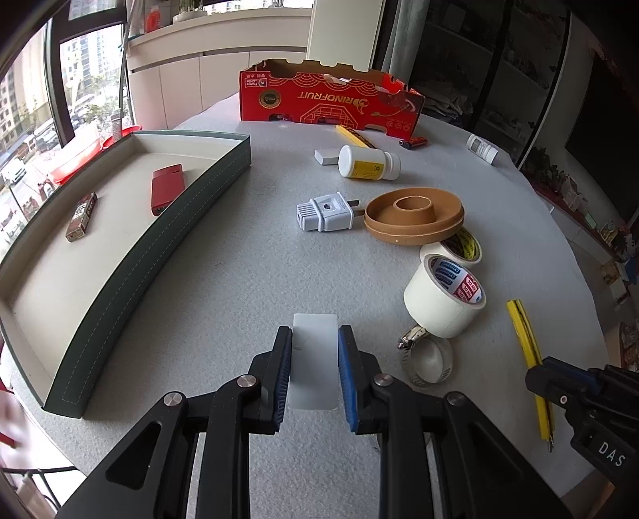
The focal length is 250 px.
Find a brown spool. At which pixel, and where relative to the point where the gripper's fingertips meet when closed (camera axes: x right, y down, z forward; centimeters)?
(415,215), offset (7.7, -7.8, 4.0)

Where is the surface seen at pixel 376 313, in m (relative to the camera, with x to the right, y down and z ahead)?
(0.042, 0.027, 0.159)

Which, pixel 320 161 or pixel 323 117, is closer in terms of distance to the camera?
pixel 320 161

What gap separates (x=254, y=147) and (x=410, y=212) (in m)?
0.214

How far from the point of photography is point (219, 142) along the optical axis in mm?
230

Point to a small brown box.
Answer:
[81,215]

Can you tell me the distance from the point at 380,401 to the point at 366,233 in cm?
15.3

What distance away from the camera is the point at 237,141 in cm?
22.4

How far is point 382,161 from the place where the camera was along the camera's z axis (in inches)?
9.04

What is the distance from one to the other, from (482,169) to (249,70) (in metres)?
0.446

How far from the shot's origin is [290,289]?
0.533ft

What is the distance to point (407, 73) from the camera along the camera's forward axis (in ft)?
2.122

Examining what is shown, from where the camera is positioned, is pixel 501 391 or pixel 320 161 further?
pixel 320 161

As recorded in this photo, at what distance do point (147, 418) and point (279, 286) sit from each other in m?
0.119

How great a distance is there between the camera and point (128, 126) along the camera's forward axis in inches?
43.31

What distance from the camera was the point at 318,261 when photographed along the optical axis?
0.179m

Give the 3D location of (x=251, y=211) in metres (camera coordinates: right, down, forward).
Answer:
(-0.054, -0.053, 0.203)

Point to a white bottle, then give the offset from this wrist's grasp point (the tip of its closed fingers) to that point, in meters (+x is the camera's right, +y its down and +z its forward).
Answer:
[369, 161], offset (0.056, -0.147, 0.095)

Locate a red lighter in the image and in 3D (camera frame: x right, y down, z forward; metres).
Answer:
(167, 187), at (-0.136, -0.080, 0.190)

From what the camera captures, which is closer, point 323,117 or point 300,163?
point 300,163

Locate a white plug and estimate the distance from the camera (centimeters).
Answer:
(326, 211), 19.0 centimeters

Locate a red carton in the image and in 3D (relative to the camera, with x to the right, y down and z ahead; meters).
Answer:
(328,100), at (0.022, -0.264, 0.307)

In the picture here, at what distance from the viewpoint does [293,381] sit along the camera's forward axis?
11.2 centimetres
